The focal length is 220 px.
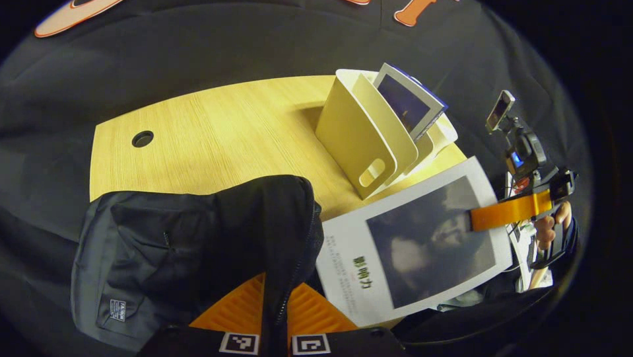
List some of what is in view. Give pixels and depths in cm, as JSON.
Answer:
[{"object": "schoolbag", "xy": [168, 249], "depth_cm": 22.6}]

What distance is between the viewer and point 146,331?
138mm

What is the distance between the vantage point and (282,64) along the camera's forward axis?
53.1 centimetres

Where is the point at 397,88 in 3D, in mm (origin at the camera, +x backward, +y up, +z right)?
(-390, 213, 181)

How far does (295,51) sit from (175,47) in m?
0.32

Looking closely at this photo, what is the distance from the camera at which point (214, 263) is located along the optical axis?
0.779 feet

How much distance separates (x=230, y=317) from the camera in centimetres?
7.5

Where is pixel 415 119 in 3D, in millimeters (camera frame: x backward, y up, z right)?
(-390, 139, 209)

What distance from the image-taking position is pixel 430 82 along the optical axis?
81.8cm

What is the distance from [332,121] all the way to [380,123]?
0.341ft

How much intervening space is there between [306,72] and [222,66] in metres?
0.28

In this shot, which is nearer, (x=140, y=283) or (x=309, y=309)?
(x=309, y=309)

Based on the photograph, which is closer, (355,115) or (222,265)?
(222,265)

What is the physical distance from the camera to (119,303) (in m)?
0.14

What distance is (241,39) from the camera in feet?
1.22

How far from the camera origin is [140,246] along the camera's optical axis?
8.28 inches

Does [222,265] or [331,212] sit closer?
[222,265]

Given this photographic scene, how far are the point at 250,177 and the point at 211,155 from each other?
0.330ft
